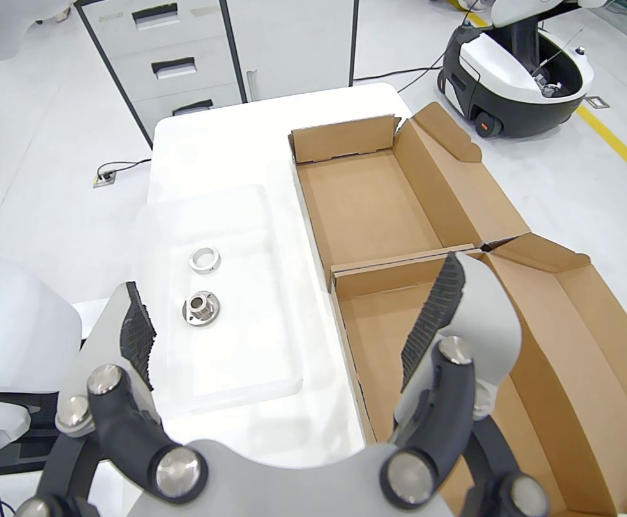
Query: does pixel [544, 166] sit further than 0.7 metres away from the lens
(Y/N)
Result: Y
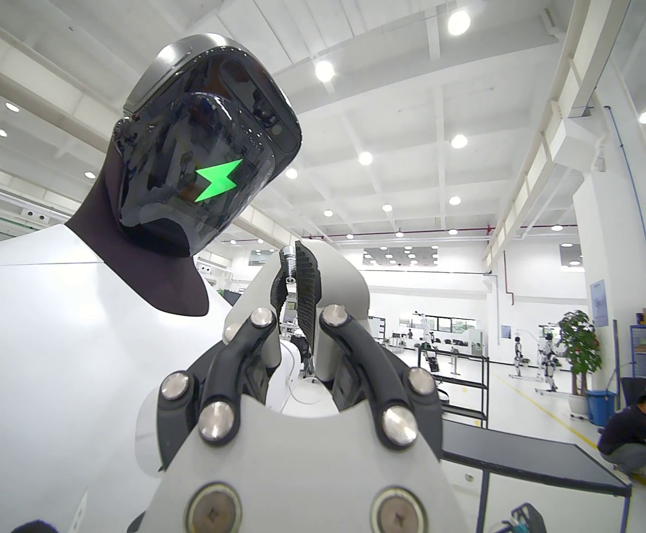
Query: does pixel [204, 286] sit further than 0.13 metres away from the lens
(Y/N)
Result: Y
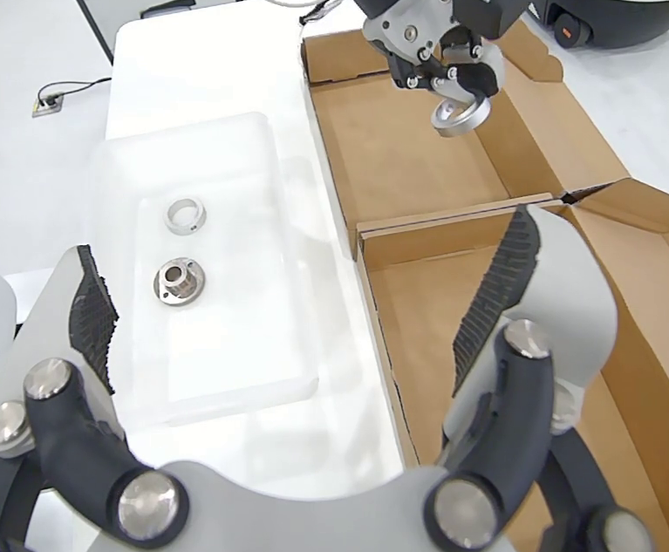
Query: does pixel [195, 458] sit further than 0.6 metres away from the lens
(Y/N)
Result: N
